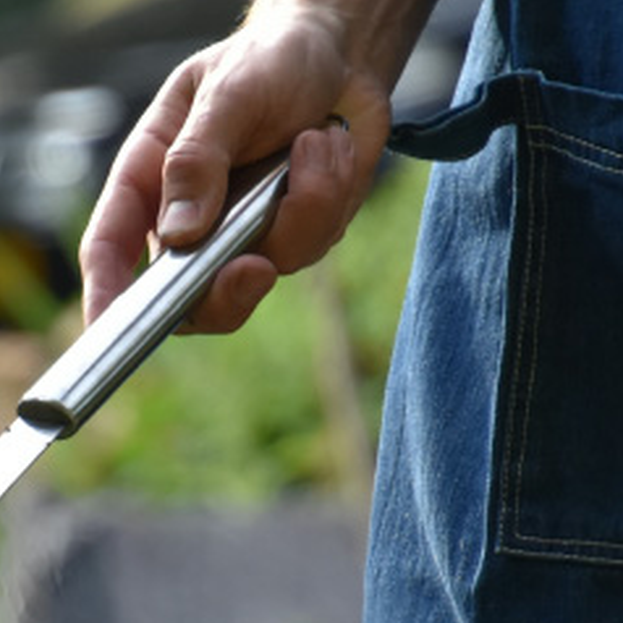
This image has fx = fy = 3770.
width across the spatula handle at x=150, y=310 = 2.1 centimetres
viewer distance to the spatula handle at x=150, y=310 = 132.1 centimetres
